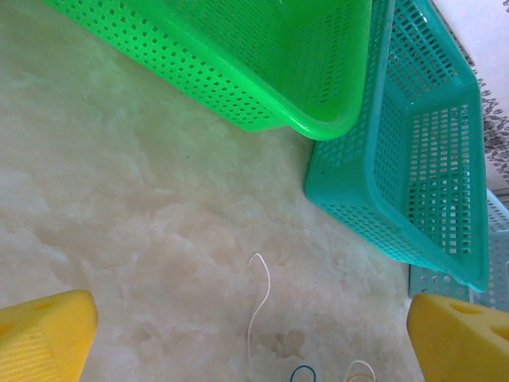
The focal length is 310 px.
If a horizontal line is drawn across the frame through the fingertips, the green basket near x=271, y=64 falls above it.
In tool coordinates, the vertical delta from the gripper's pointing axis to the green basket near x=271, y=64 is 4.9 cm up.
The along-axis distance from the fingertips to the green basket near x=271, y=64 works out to 31.0 cm.
